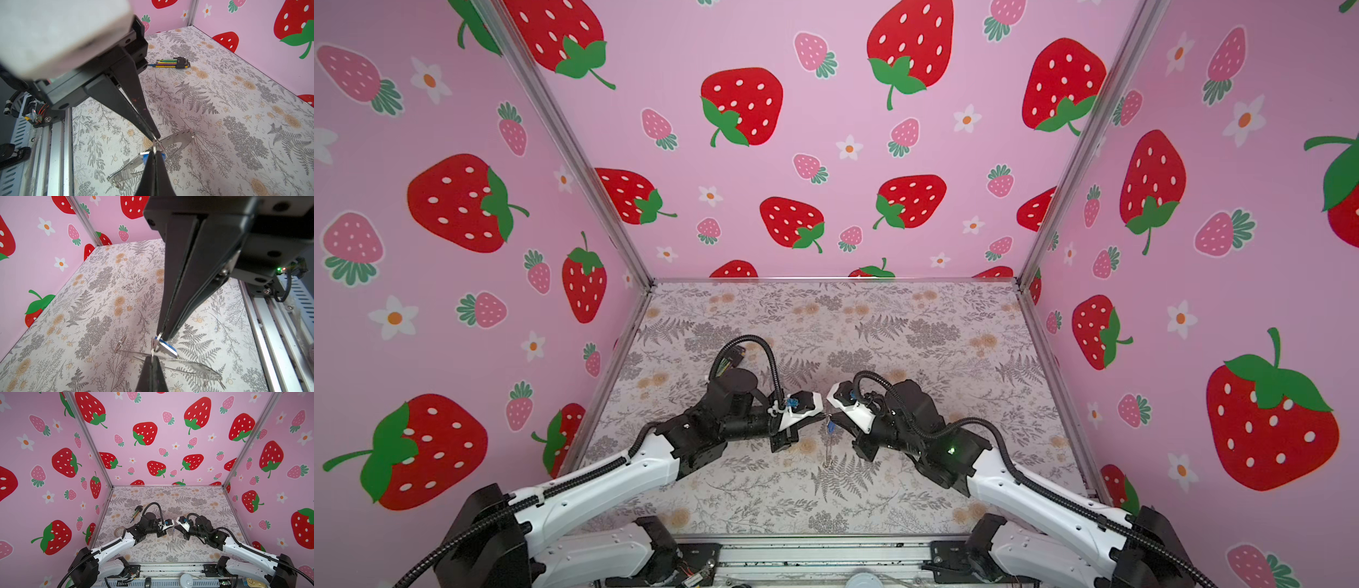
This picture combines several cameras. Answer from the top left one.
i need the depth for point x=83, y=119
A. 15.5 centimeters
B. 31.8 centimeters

B

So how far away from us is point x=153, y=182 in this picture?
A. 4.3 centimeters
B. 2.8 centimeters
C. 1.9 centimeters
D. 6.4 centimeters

D

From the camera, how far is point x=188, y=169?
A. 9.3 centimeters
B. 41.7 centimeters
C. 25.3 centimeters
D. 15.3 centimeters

C

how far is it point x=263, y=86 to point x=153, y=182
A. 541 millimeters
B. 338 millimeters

A

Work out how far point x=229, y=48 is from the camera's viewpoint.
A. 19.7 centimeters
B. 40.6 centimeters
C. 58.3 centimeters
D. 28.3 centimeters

C

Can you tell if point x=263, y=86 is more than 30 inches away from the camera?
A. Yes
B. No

B

